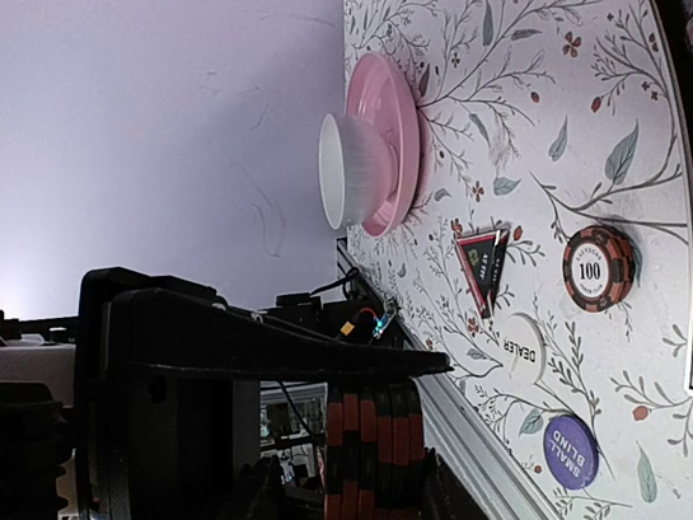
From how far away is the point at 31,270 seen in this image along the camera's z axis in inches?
24.74

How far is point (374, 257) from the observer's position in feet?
1.82

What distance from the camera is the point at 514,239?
0.860 feet

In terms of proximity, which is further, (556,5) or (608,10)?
(556,5)

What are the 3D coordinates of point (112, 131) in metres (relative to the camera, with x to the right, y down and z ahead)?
(-0.371, -0.202, 0.597)

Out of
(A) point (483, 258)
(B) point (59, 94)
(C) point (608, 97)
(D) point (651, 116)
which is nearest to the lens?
(D) point (651, 116)

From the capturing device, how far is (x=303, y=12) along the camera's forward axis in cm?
61.4

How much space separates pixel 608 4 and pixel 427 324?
0.32 m

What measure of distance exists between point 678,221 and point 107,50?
723 mm

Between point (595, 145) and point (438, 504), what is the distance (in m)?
0.18

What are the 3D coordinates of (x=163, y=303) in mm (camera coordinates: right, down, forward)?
(-47, 11, 103)

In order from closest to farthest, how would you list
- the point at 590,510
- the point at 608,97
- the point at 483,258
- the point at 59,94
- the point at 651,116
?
the point at 651,116 → the point at 608,97 → the point at 590,510 → the point at 483,258 → the point at 59,94

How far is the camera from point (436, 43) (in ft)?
1.06

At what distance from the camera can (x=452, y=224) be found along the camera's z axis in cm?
34.2

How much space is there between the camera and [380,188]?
0.41 metres

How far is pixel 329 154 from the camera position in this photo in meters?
0.46

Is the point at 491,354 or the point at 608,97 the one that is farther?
the point at 491,354

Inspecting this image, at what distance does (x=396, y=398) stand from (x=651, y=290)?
0.462 ft

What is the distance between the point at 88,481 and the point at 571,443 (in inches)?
9.19

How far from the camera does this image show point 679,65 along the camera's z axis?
10.0 centimetres

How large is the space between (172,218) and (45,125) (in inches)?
10.75

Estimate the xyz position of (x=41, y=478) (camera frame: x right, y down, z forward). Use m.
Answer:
(-0.059, 0.043, 0.062)
